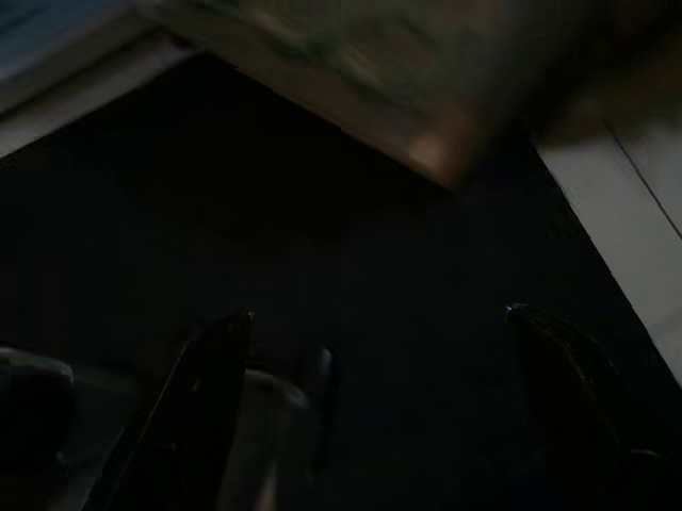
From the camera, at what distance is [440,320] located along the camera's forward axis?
614mm

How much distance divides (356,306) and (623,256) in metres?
0.39

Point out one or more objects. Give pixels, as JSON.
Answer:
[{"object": "dark floor mat", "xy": [352, 213]}]

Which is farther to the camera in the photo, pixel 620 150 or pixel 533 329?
pixel 620 150

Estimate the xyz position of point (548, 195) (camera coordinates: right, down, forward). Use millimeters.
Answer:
(302, -77, 620)

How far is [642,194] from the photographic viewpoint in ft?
2.03

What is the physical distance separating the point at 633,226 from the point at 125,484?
717 mm

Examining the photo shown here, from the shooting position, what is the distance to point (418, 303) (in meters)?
0.62

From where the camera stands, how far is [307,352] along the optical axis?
1.995ft

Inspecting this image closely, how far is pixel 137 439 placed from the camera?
6.7cm

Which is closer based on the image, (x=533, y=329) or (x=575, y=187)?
(x=533, y=329)

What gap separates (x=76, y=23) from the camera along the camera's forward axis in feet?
2.06

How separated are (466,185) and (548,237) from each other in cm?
13.9

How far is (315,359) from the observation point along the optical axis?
60.7 cm

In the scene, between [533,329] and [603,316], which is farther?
[603,316]

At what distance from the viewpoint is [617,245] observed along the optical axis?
61.2 cm

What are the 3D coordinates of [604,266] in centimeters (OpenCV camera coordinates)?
(37.8, 2.5, 60.9)

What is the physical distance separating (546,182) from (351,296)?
1.070 feet
